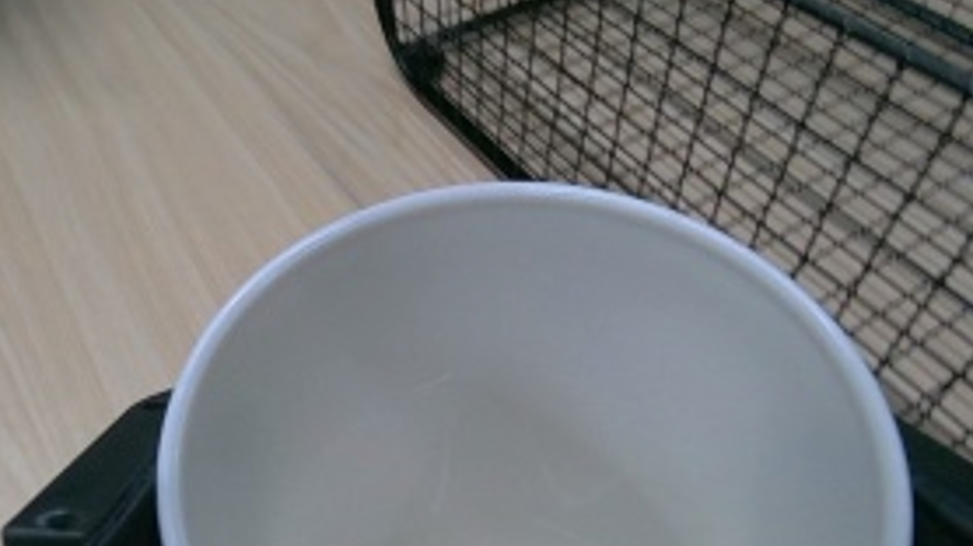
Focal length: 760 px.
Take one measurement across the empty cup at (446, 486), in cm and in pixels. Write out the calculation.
True size ~ 6.6 cm
Opposite edges: (159, 486), (908, 486)
Size in the image = 908 - 159 = 749 px
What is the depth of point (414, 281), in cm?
8.6
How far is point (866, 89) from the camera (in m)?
0.293
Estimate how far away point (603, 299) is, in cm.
8.7
